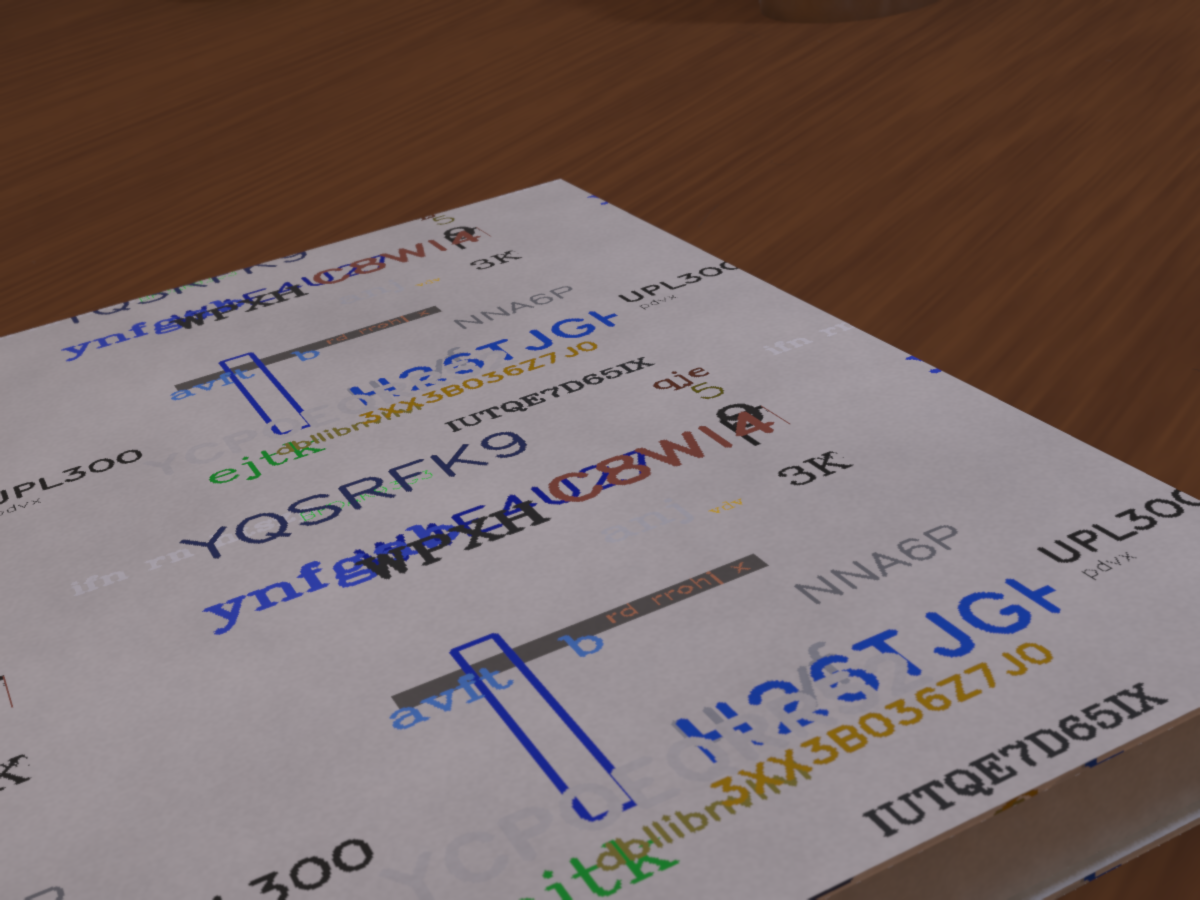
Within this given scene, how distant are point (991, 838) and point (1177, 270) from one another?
17.5 cm

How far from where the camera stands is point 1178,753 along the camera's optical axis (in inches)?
6.52

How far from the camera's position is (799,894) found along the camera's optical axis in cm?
14.5

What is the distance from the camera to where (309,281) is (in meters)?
0.312

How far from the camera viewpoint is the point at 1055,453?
0.211 meters

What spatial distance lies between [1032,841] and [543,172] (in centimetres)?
28.0

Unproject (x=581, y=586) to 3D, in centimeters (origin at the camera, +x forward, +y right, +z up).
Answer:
(19.8, -0.2, -1.7)

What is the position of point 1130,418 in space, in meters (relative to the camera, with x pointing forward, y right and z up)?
(0.250, 0.084, 0.005)

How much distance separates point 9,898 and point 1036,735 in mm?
106

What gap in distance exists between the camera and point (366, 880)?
0.508 ft

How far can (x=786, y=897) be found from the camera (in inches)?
5.71

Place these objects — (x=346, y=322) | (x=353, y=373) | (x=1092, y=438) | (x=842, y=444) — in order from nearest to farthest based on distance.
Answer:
(x=842, y=444)
(x=1092, y=438)
(x=353, y=373)
(x=346, y=322)

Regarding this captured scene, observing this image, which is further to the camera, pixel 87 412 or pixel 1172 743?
pixel 87 412

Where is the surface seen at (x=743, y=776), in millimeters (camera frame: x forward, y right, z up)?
(161, 15, -33)

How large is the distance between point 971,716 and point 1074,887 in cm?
2.0

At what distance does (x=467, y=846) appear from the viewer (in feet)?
0.516

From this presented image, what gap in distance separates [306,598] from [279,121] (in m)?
0.322

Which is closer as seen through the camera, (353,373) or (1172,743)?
(1172,743)

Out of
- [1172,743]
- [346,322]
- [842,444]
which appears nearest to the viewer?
[1172,743]

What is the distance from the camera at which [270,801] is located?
0.551ft

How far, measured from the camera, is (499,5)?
61.1cm

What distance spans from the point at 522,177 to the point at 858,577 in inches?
9.42

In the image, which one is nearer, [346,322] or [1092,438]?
[1092,438]
